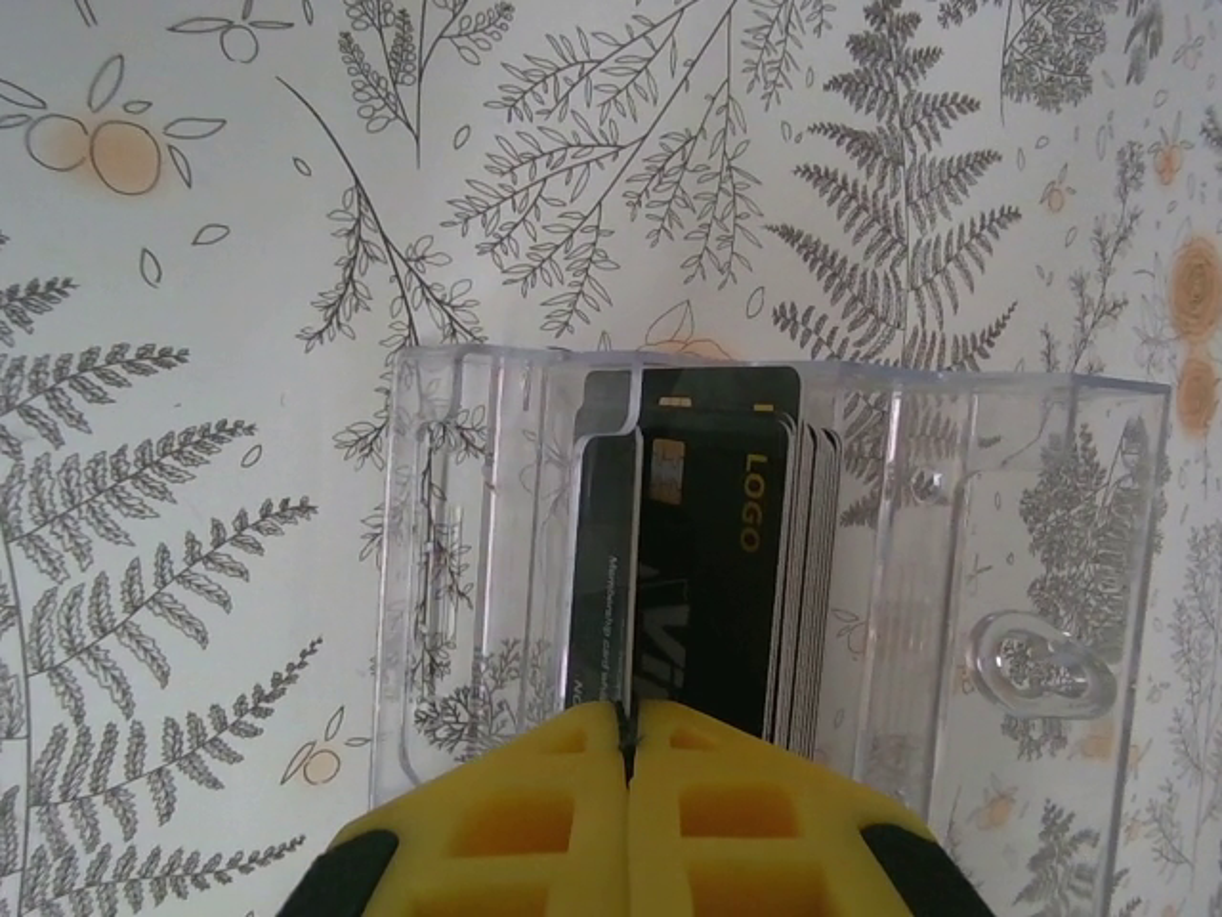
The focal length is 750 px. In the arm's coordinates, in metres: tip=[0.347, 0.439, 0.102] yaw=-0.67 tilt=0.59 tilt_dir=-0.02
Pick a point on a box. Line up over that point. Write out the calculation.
Box: at (459, 574)
Spot straight below the gripper: (445, 590)
Offset right in the picture ≈ 0.003 m
Offset up in the picture ≈ 0.004 m
Picture right, in the arm's axes = (cos(yaw), sin(yaw)) = (cos(-0.67), sin(-0.67)) = (0.784, -0.621)
Picture up, in the arm's axes = (-sin(yaw), cos(yaw)) = (0.621, 0.784)
Move = offset right × picture right + offset up × picture up = 0.003 × (0.784, -0.621) + 0.004 × (0.621, 0.784) = (0.005, 0.001) m
Target = tip + move = (0.347, 0.439) + (0.005, 0.001) = (0.352, 0.440) m
Distance to move = √(0.005² + 0.001²) = 0.005 m
Lined up already (within 0.02 m)? 0.005 < 0.02, so yes
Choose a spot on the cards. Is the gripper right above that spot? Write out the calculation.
Cards: at (716, 554)
Spot straight below the gripper: (445, 590)
Offset right in the picture ≈ 0.026 m
Offset up in the picture ≈ 0.018 m
Picture right, in the arm's axes = (cos(yaw), sin(yaw)) = (cos(-0.67), sin(-0.67)) = (0.784, -0.621)
Picture up, in the arm's axes = (-sin(yaw), cos(yaw)) = (0.621, 0.784)
Move = offset right × picture right + offset up × picture up = 0.026 × (0.784, -0.621) + 0.018 × (0.621, 0.784) = (0.032, -0.002) m
Target = tip + move = (0.347, 0.439) + (0.032, -0.002) = (0.379, 0.437) m
Distance to move = √(0.032² + (-0.002)²) = 0.032 m
Lined up (within 0.02 m)? 0.032 ≥ 0.02, so no
